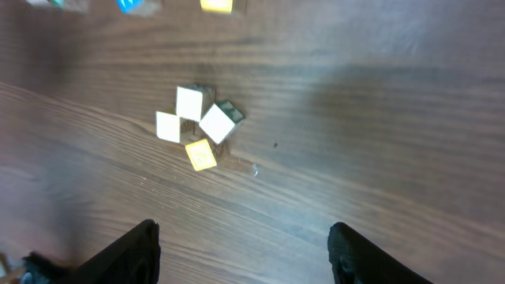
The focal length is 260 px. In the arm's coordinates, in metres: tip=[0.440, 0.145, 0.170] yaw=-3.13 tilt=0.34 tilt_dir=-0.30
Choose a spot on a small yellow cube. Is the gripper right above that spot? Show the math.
Small yellow cube: pixel (199, 150)
Going straight down, the gripper lands at: (308, 122)
Error right in the image: about -0.108 m
Error up in the image: about -0.034 m
Image right, in the arm's axes = (cos(yaw), sin(yaw)) = (cos(-3.13), sin(-3.13)) = (-1.000, -0.012)
Image up, in the arm's axes = (-sin(yaw), cos(yaw)) = (0.012, -1.000)
Move = error right * image right + error up * image up = -0.108 * (-1.000, -0.012) + (-0.034) * (0.012, -1.000) = (0.108, 0.035) m
New position = tip + move = (0.440, 0.145) + (0.108, 0.035) = (0.548, 0.180) m
Length of the move = sqrt(0.108^2 + 0.035^2) = 0.114 m
Lined up (within 0.02 m)? 0.114 >= 0.02, so no
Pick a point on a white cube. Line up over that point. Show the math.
White cube: pixel (223, 118)
Going straight down, the gripper lands at: (308, 122)
Error right in the image: about -0.078 m
Error up in the image: about 0.004 m
Image right, in the arm's axes = (cos(yaw), sin(yaw)) = (cos(-3.13), sin(-3.13)) = (-1.000, -0.012)
Image up, in the arm's axes = (-sin(yaw), cos(yaw)) = (0.012, -1.000)
Move = error right * image right + error up * image up = -0.078 * (-1.000, -0.012) + 0.004 * (0.012, -1.000) = (0.078, -0.003) m
New position = tip + move = (0.440, 0.145) + (0.078, -0.003) = (0.518, 0.142) m
Length of the move = sqrt(0.078^2 + (-0.003)^2) = 0.078 m
Lined up already (within 0.02 m)? 0.078 >= 0.02, so no
